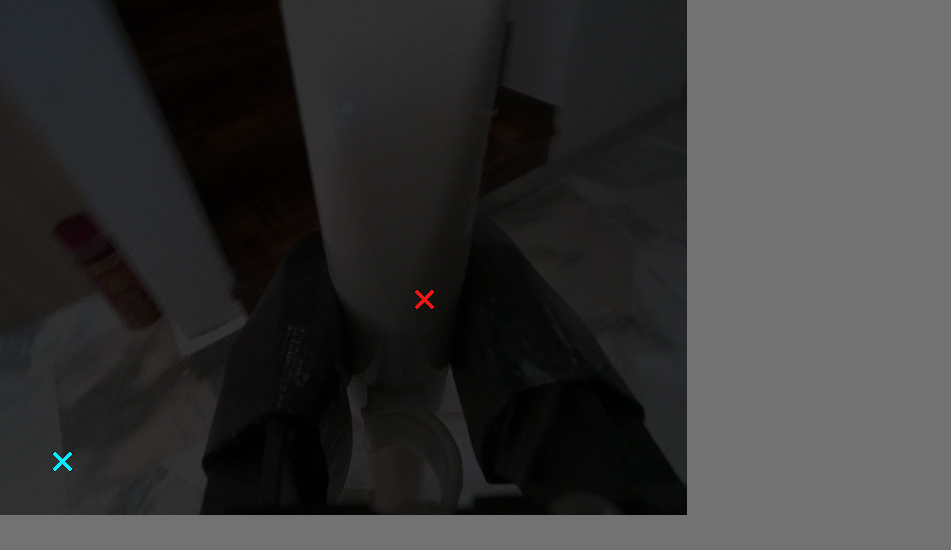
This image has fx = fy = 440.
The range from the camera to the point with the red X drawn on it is 6.3 cm.
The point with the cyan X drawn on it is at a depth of 85.9 cm.
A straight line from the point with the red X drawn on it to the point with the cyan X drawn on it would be 105.9 cm long.
